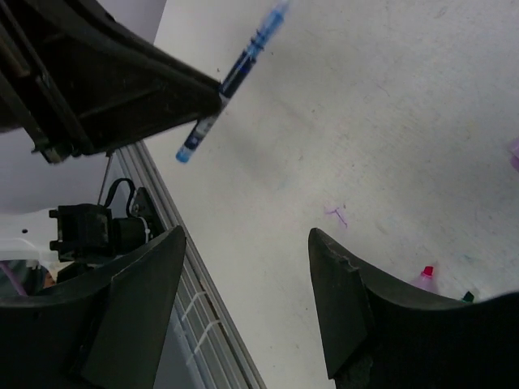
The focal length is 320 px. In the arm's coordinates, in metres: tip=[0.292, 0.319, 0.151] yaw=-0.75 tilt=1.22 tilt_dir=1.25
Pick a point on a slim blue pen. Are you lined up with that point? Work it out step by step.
Slim blue pen: pixel (274, 19)
Where the gripper would land, going straight down: (385, 238)
Gap right in the image ≈ 0.011 m, after correcting for the viewing angle (in raw pixels, the point is left of the landing spot)
Gap up in the image ≈ 0.109 m
Image right, in the arm's axes = (cos(yaw), sin(yaw)) = (cos(-0.75), sin(-0.75)) = (0.732, -0.682)
Image up, in the arm's axes = (-sin(yaw), cos(yaw)) = (0.682, 0.732)
Move = gap right × image right + gap up × image up = 0.011 × (0.732, -0.682) + 0.109 × (0.682, 0.732) = (0.082, 0.072) m
New position = tip + move = (0.292, 0.319) + (0.082, 0.072) = (0.374, 0.391) m
Distance to move = √(0.082² + 0.072²) = 0.109 m
Lined up (within 0.02 m)? 0.109 ≥ 0.02, so no
